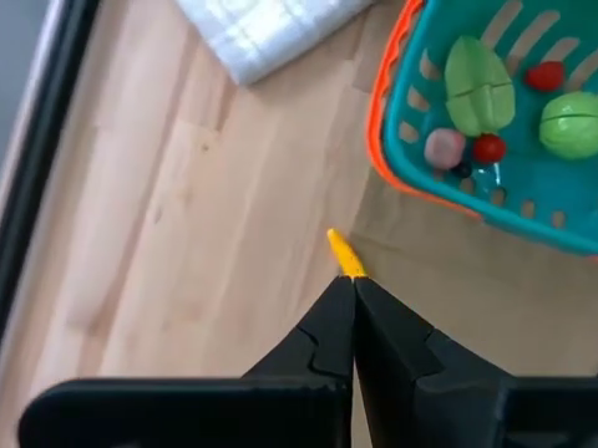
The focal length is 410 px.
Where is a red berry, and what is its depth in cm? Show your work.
Position in the image: (545, 79)
Edges: (525, 76), (564, 76)
Size in pixels = 564 − 525 = 39 px
Physical size ≈ 2.9 cm
Distance = focal length × physical size ÷ size in pixels = 410 × 2.9 ÷ 39 = 30.5 cm
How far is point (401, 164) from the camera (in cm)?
24.4
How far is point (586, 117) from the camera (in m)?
0.29
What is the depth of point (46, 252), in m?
0.35
